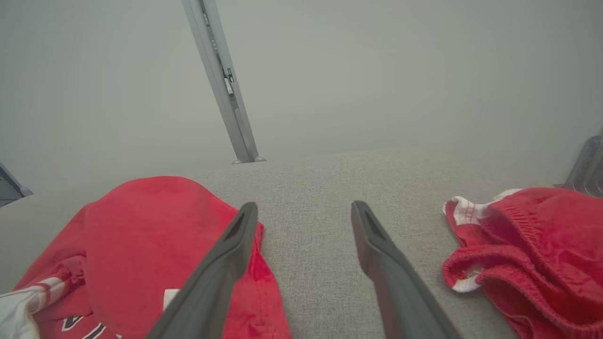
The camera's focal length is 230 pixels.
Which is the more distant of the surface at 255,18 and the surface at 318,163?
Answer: surface at 255,18
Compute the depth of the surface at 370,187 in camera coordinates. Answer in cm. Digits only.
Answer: 31
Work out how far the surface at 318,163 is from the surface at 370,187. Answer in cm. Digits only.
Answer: 12
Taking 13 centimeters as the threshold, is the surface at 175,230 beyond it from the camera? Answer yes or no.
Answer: Yes
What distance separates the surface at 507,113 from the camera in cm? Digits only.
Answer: 59
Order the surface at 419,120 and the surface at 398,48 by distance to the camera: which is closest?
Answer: surface at 398,48
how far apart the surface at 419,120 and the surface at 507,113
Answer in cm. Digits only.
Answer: 22
